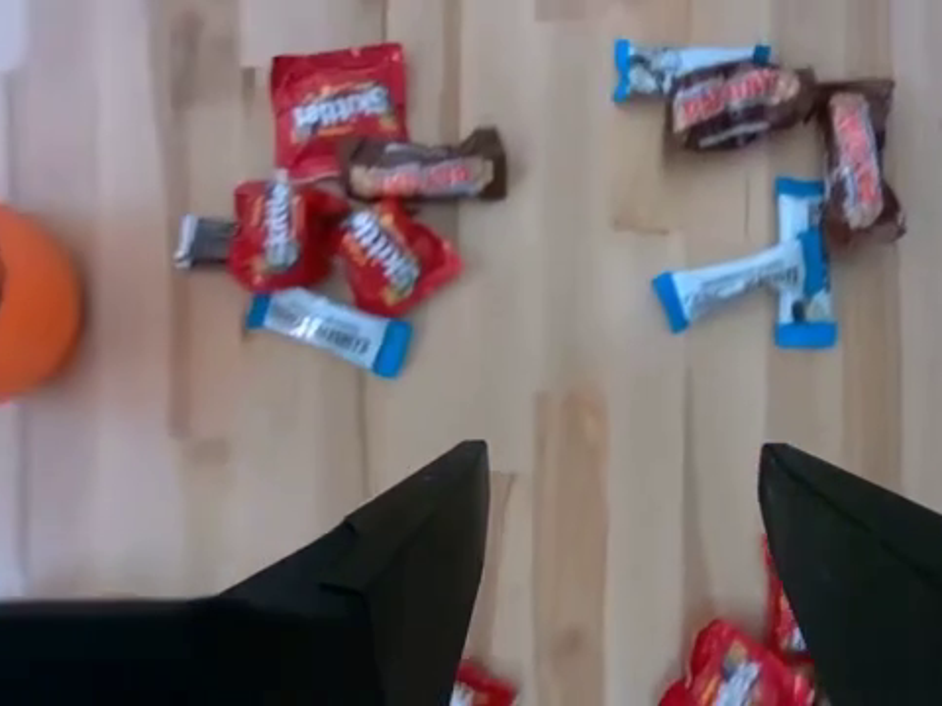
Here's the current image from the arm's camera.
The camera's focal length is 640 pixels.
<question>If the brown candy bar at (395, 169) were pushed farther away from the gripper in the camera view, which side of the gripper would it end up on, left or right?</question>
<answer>left</answer>
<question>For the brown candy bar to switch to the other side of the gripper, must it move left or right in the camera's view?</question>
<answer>right</answer>
